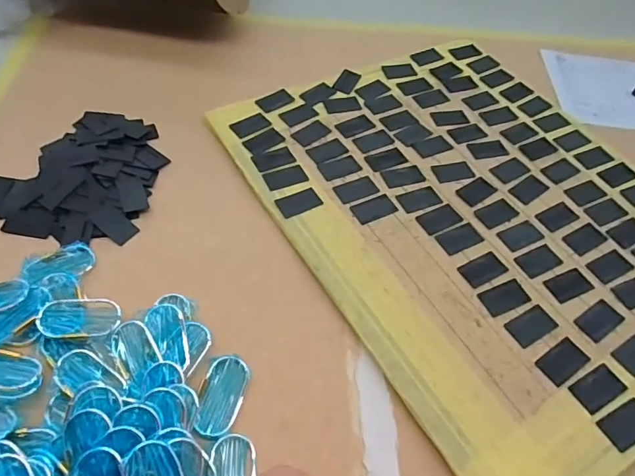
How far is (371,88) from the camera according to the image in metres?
0.566

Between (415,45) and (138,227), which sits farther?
(415,45)

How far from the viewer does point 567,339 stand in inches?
15.39

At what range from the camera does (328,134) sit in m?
0.510

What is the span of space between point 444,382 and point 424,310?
0.061 metres

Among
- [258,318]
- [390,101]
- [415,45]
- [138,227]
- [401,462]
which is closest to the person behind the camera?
[401,462]

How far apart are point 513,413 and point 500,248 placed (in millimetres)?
151

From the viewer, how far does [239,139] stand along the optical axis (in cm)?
48.7

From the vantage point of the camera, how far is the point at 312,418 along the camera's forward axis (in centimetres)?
33.4

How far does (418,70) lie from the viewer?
0.594 meters

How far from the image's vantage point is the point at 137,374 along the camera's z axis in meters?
0.327

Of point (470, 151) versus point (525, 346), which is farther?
point (470, 151)

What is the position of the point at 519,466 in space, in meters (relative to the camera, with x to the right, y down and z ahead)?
(0.134, 0.153, 0.323)

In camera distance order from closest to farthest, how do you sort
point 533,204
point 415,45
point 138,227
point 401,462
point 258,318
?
point 401,462, point 258,318, point 138,227, point 533,204, point 415,45

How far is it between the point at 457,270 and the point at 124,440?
0.966 feet

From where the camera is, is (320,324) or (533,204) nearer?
(320,324)

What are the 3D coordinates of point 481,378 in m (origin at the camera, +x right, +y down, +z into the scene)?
(0.122, 0.105, 0.361)

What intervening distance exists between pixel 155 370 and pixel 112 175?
20.4cm

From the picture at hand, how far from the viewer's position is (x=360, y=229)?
436 millimetres

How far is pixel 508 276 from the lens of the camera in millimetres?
421

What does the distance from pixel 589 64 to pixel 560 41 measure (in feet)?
0.174

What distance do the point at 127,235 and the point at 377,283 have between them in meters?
0.224

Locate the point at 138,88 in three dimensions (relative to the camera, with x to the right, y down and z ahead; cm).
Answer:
(-21.8, -18.2, 56.0)
